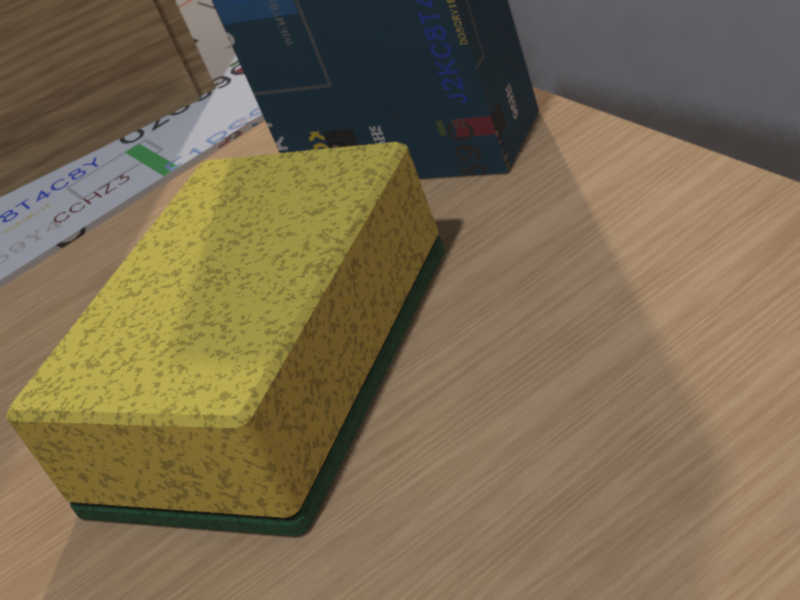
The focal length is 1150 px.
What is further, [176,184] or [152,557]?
[176,184]

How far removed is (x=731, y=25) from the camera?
851 millimetres

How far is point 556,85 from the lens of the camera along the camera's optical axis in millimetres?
1107

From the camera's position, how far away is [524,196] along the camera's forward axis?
36.6cm

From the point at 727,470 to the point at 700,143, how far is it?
0.754 meters

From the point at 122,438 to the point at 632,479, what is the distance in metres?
0.121

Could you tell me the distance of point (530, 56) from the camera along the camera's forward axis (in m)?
1.117

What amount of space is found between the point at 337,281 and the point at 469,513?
2.71 inches

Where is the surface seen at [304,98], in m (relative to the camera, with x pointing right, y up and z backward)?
(-0.032, 0.068, -0.389)

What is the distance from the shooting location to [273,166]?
0.347m

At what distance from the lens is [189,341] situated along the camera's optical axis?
11.32 inches

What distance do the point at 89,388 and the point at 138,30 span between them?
238 mm

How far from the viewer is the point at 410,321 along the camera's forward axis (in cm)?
33.2

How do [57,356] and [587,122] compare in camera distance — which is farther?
[587,122]

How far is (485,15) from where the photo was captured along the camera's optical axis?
0.363 metres

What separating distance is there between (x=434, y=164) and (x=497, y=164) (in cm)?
2.3

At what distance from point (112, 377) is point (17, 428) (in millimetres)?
29

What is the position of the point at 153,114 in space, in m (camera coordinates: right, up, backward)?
(-0.107, 0.081, -0.499)

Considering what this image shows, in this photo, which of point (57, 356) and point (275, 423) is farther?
point (57, 356)

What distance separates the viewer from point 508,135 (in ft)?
1.245

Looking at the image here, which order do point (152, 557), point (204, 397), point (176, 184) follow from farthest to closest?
point (176, 184) > point (152, 557) > point (204, 397)

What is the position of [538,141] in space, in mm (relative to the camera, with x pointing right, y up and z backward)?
(47, 54, -390)

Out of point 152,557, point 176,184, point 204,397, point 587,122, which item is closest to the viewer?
point 204,397
